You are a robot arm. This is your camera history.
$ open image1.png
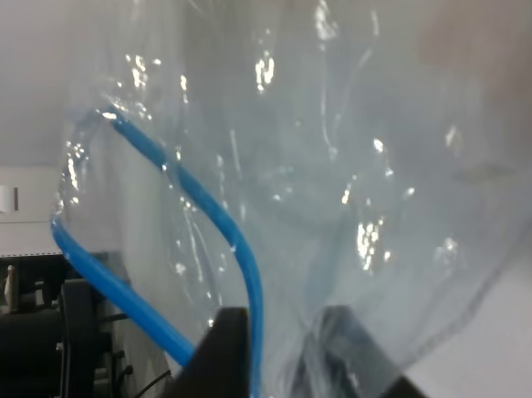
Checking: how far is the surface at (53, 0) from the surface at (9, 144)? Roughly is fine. Around 27cm.
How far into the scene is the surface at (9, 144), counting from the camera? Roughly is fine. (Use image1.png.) 96cm, roughly.
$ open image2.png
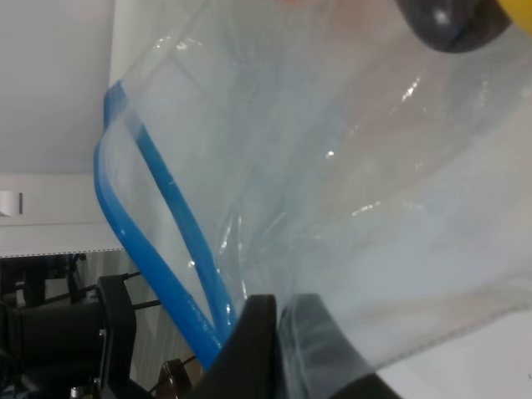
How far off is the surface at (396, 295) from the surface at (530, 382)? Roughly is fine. Around 17cm.
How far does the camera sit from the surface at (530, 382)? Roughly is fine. Roughly 9cm.
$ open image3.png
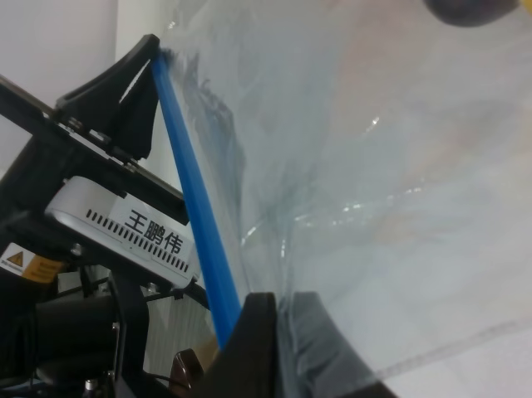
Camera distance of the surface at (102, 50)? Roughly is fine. Somewhere near 87cm.
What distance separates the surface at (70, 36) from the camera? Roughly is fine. 84cm.
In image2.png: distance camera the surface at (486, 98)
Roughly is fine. Depth: 23cm.
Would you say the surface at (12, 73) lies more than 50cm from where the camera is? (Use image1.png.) yes
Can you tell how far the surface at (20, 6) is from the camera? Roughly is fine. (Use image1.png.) I'd estimate 81cm.
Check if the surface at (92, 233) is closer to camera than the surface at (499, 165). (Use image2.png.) no
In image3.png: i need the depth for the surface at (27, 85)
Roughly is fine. Its depth is about 87cm.
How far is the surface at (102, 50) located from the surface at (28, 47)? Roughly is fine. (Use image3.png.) About 12cm apart.
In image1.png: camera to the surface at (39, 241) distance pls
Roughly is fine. The camera is 166cm from the surface at (39, 241).
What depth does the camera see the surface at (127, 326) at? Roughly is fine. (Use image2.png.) The camera is 59cm from the surface at (127, 326).
